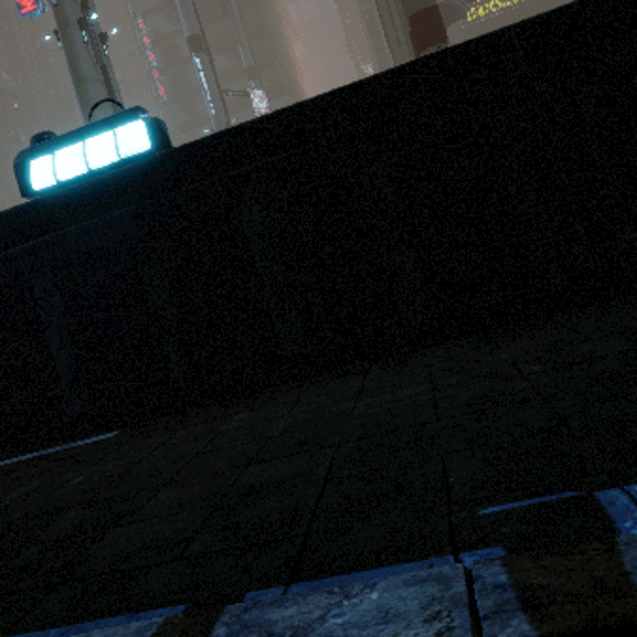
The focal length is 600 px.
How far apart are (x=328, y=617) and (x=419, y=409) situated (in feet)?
5.19

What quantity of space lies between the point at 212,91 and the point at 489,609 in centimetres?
3534

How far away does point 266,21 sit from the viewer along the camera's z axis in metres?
57.3

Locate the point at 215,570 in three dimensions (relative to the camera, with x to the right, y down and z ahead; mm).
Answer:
(-290, 694, 1709)

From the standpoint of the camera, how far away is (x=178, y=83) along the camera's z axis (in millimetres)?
58019

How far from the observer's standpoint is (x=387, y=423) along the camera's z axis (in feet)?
8.92

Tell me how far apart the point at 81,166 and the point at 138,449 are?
92.3 inches

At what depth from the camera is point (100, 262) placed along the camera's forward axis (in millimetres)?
4607

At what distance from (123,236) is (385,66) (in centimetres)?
5689

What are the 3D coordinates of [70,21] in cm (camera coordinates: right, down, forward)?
(-787, -944, 1812)

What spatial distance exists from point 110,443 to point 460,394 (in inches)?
103

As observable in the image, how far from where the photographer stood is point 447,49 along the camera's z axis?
13.8 ft

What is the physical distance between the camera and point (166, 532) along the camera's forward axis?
2.12m

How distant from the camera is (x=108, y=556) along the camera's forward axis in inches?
80.4

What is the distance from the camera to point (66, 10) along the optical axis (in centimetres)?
1809

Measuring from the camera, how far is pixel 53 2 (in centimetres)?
1786

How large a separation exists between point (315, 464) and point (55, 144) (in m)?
3.73

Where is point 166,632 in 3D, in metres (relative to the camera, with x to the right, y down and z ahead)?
(-0.35, 0.71, 1.40)
